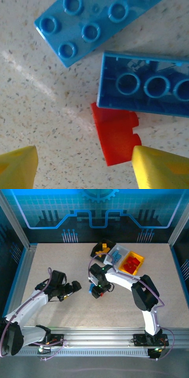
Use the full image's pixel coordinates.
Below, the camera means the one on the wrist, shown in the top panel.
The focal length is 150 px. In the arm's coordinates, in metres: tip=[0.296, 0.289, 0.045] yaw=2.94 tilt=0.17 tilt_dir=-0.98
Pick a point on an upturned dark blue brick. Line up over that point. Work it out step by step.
Upturned dark blue brick: pixel (153, 84)
Going straight down, the gripper lands at: (89, 124)
Offset right in the image ≈ 0.040 m
Offset up in the image ≈ 0.039 m
Image right, in the arm's axes = (cos(yaw), sin(yaw)) = (cos(2.94), sin(2.94)) = (-0.980, 0.200)
Image up, in the arm's axes = (-sin(yaw), cos(yaw)) = (-0.200, -0.980)
Move = offset right · image right + offset up · image up = 0.040 · (-0.980, 0.200) + 0.039 · (-0.200, -0.980) = (-0.047, -0.030) m
New position = tip + move = (0.296, 0.289) + (-0.047, -0.030) = (0.249, 0.259) m
Length of the move = √((-0.047)² + (-0.030)²) = 0.056 m
Lined up to begin with (within 0.02 m)? 0.056 ≥ 0.02, so no
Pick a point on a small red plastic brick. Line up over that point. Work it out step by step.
Small red plastic brick: pixel (117, 136)
Going straight down, the gripper lands at: (89, 124)
Offset right in the image ≈ 0.019 m
Offset up in the image ≈ 0.011 m (measured in the arm's xy plane; from this camera angle, the point appears below the landing spot)
Image right, in the arm's axes = (cos(yaw), sin(yaw)) = (cos(2.94), sin(2.94)) = (-0.980, 0.200)
Image up, in the arm's axes = (-sin(yaw), cos(yaw)) = (-0.200, -0.980)
Move = offset right · image right + offset up · image up = 0.019 · (-0.980, 0.200) + 0.011 · (-0.200, -0.980) = (-0.021, -0.007) m
New position = tip + move = (0.296, 0.289) + (-0.021, -0.007) = (0.275, 0.282) m
Length of the move = √((-0.021)² + (-0.007)²) = 0.022 m
Lined up to begin with (within 0.02 m)? 0.022 ≥ 0.02, so no
